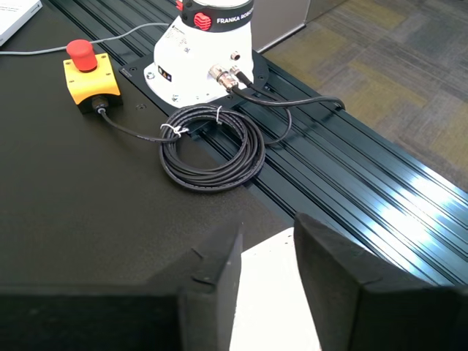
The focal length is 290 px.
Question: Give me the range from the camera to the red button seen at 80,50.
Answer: 43.6 centimeters from the camera.

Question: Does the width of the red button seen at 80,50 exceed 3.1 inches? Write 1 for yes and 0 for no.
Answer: 0

